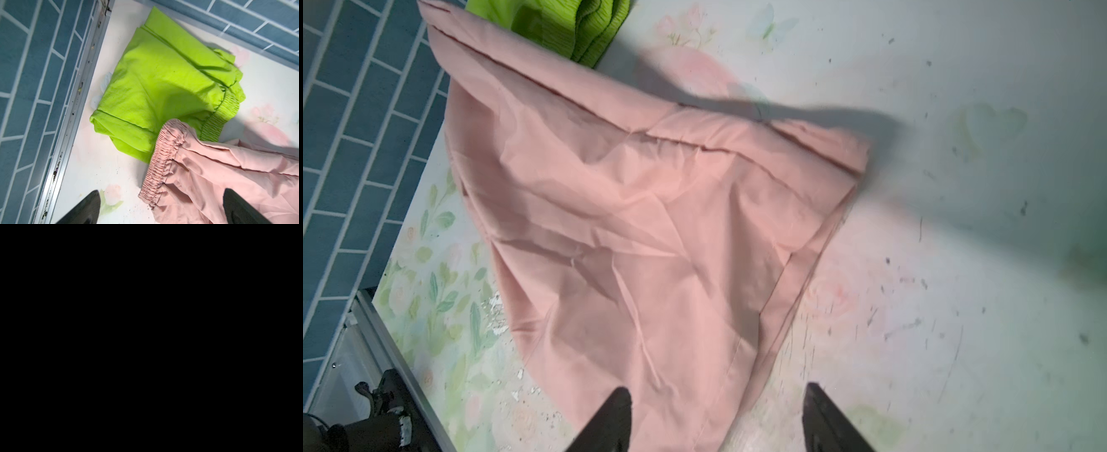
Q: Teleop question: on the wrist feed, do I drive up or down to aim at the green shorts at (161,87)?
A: up
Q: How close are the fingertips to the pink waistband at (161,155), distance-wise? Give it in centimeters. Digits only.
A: 13.3
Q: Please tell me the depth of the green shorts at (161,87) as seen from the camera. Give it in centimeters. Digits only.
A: 26.1
